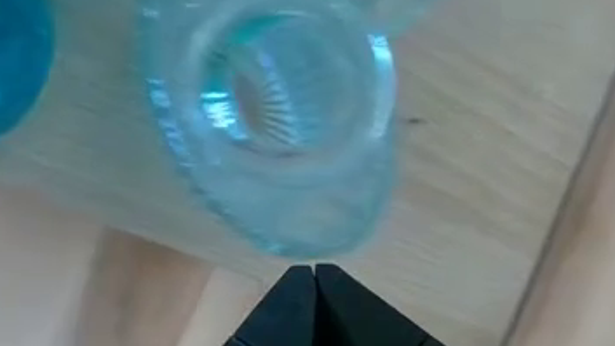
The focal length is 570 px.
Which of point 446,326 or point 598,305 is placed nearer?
point 446,326

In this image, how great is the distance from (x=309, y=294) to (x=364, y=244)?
97 mm

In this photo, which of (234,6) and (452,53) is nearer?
(234,6)

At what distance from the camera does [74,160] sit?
15.8 cm

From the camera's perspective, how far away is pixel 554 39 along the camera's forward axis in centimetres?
19.8

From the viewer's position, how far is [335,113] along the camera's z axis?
168 mm

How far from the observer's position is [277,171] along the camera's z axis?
167mm

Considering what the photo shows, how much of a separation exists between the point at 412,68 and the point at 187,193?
8.1 centimetres

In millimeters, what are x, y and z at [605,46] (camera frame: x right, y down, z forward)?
(102, -44, 203)

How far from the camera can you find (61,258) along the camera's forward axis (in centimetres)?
19.9

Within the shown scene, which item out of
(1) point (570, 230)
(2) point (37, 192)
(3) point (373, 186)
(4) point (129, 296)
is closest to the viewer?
(2) point (37, 192)

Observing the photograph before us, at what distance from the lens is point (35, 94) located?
15.1 cm

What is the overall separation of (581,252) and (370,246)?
0.128 meters

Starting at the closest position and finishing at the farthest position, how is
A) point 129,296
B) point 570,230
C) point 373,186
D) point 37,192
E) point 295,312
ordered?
1. point 295,312
2. point 37,192
3. point 373,186
4. point 129,296
5. point 570,230

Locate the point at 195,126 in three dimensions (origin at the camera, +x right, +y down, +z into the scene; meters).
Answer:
(-0.033, -0.014, 0.164)

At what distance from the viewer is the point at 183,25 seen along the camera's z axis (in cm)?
16.2

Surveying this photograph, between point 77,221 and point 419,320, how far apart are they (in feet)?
0.412

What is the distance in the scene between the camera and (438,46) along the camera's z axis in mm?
186

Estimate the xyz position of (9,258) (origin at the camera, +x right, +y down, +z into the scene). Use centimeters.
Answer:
(-10.7, 3.1, 19.4)

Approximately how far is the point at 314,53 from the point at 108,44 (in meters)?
0.059

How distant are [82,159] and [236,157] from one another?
44 millimetres

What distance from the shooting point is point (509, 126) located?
0.195m
